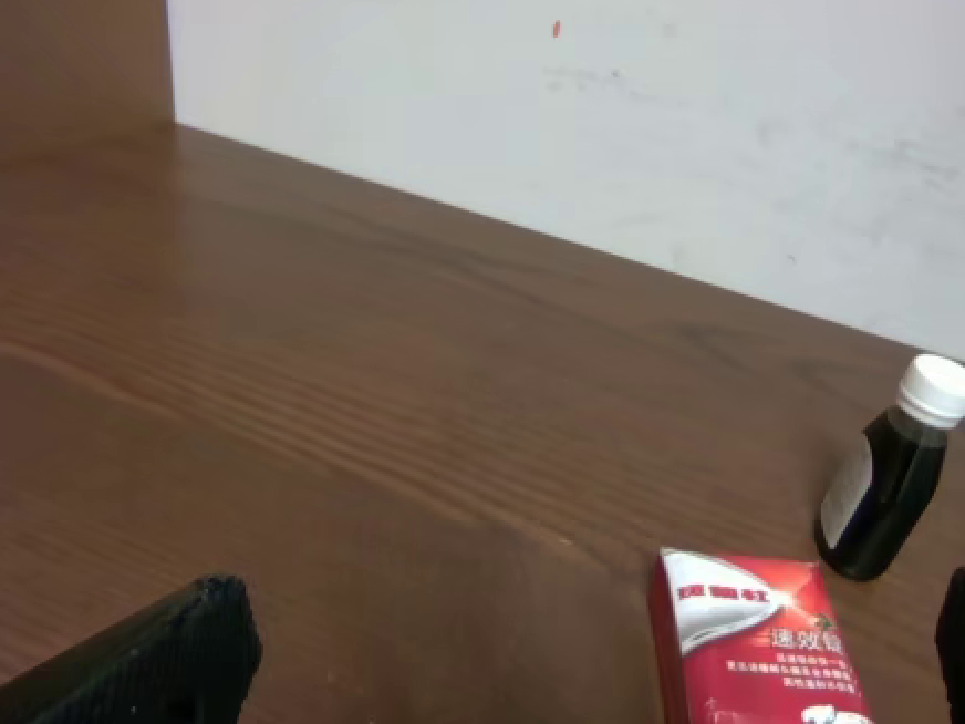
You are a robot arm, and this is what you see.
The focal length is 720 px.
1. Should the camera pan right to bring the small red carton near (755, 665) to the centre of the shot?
yes
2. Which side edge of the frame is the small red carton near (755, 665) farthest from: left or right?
left
